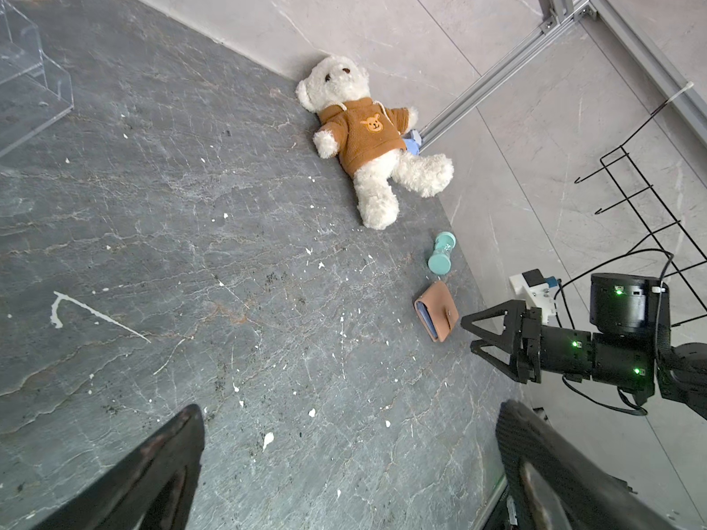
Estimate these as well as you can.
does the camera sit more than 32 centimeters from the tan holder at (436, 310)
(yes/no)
yes
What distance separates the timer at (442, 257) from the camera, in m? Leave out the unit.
0.596
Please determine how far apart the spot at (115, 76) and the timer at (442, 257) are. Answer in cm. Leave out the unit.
54.3
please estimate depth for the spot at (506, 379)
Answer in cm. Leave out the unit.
64.9
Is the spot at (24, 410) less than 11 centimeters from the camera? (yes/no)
no
